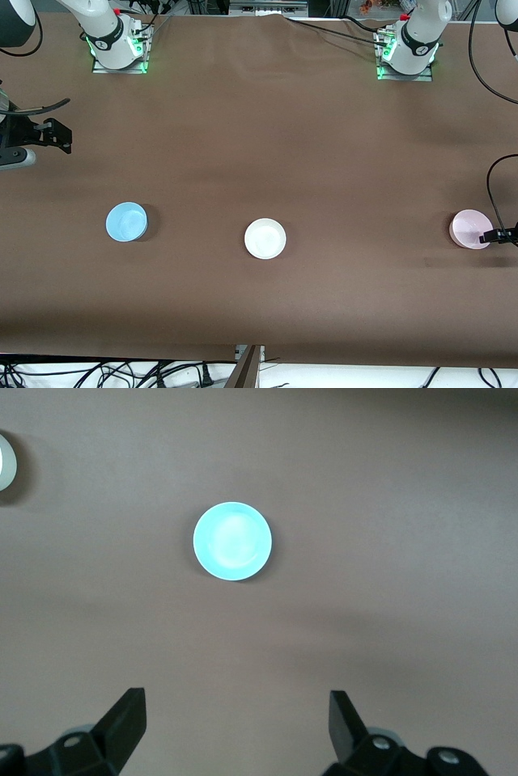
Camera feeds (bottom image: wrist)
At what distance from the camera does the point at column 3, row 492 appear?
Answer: 19.9 inches.
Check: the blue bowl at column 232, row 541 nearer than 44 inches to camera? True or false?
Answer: True.
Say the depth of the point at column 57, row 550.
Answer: 20.6 inches.
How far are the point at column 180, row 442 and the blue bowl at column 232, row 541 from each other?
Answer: 7.0 inches.
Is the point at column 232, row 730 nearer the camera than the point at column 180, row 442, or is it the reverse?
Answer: The point at column 180, row 442.
